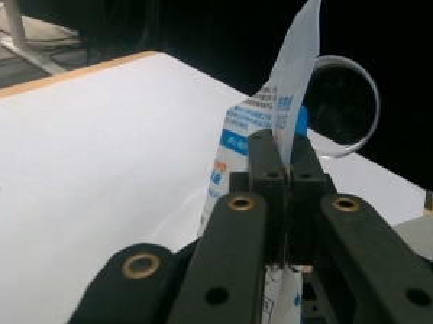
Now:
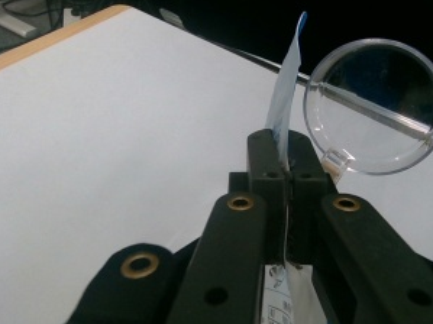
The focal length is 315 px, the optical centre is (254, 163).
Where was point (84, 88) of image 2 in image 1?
[115, 104]
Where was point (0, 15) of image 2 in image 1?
[47, 62]
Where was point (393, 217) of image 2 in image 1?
hidden
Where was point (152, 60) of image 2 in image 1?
[172, 90]
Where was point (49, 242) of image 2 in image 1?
[71, 205]
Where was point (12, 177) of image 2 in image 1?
[50, 157]
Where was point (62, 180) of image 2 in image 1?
[88, 164]
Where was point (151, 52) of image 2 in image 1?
[172, 85]
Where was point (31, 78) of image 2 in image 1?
[75, 92]
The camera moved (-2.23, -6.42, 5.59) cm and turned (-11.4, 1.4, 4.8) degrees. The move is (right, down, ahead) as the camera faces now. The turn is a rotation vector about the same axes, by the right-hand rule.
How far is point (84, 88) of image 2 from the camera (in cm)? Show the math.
In image 1: (115, 104)
Lens distortion: small
Without the rotation = (115, 104) rotated by (11.4, -1.4, -4.8) degrees = (90, 48)
Shift in y = 48 - 88 = -40 px
Pixels from centre = 48 - 163 = -115 px
Depth = (focal length * move down - pixels from centre * move ahead) / shift = (315 * (-6.42) - (-115) * 5.59) / (-40) = (-2022.3 - (-642.85)) / (-40) = -1379.45 / (-40) = 34.5 cm
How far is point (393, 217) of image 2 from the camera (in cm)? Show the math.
In image 1: hidden, so can't triangulate
Depth ~ 32.6 cm
